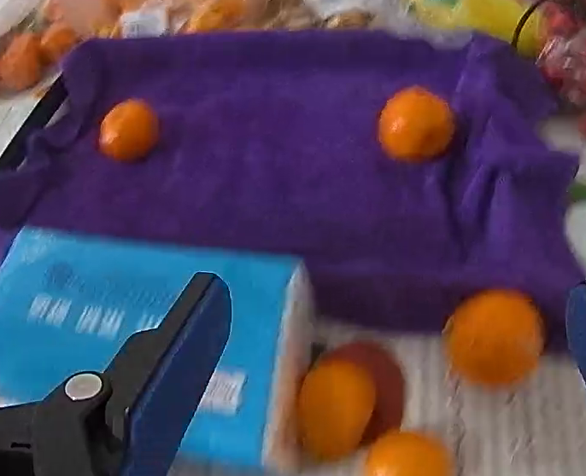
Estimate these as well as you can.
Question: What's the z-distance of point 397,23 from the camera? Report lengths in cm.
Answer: around 34.3cm

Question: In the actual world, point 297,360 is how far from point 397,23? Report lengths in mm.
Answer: around 248mm

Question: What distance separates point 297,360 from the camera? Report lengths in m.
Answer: around 0.217m

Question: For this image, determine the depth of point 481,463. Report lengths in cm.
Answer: around 20.5cm

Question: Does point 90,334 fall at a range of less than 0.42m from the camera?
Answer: yes

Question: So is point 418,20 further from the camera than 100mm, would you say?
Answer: yes

